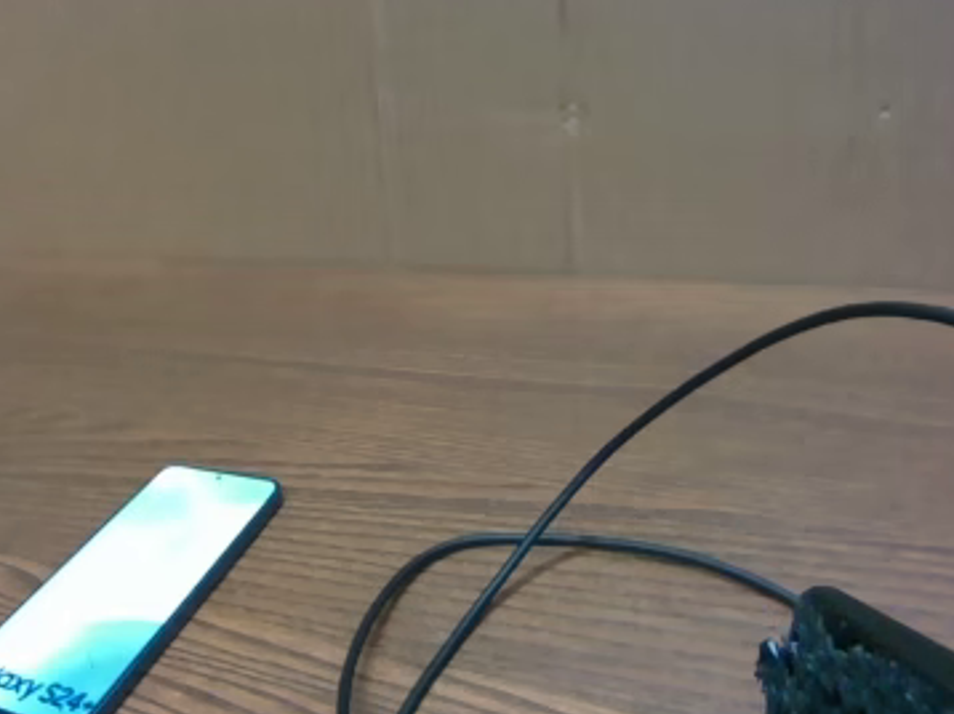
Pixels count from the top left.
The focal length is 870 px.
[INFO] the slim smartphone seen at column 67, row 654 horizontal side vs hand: left
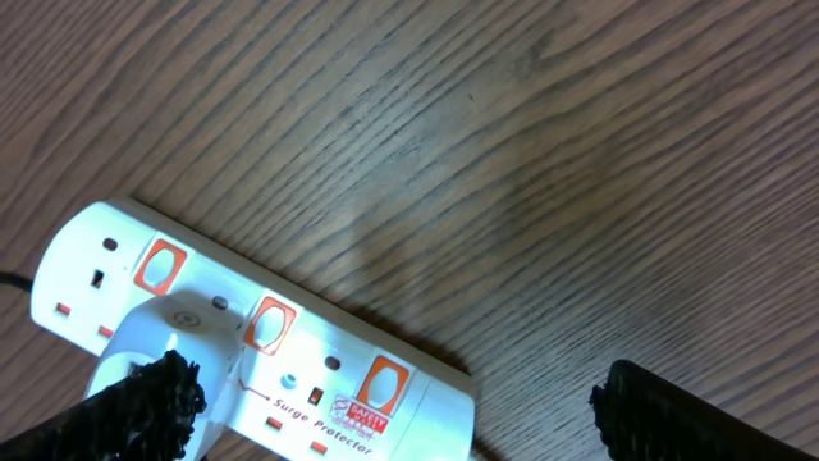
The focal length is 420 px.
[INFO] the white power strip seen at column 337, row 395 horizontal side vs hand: left
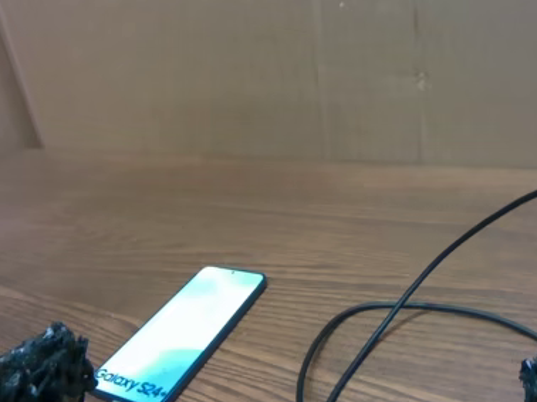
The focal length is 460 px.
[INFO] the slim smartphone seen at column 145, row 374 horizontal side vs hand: left
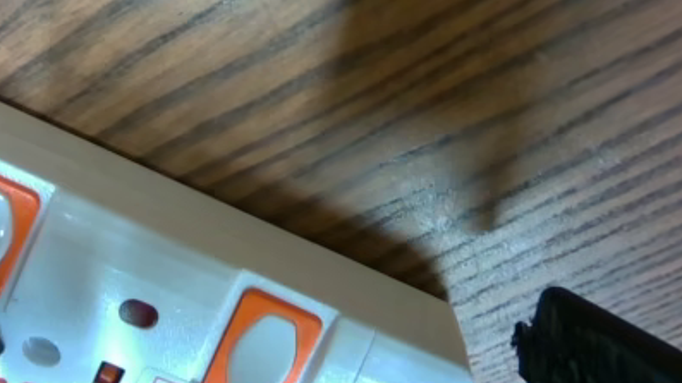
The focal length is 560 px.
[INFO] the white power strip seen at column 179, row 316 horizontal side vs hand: left
